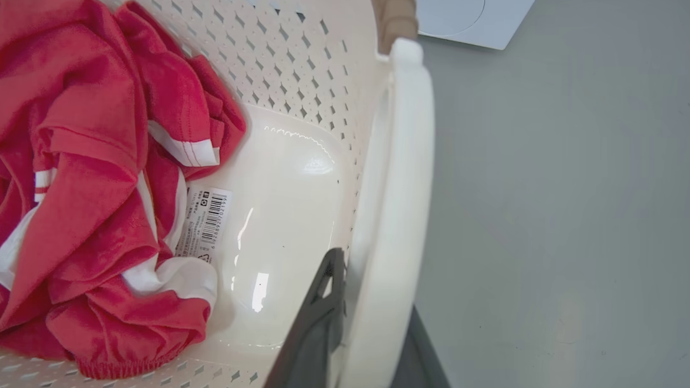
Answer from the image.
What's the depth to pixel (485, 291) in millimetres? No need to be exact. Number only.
196

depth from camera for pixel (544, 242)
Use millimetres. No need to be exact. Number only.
198

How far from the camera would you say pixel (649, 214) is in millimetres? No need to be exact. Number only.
193

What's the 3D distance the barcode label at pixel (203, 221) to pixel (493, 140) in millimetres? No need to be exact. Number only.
201

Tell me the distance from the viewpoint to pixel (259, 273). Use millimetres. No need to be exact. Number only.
202

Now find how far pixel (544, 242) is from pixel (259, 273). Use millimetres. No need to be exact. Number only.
185

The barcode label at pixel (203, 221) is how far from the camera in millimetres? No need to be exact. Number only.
205

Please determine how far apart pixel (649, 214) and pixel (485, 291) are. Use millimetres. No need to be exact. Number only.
119

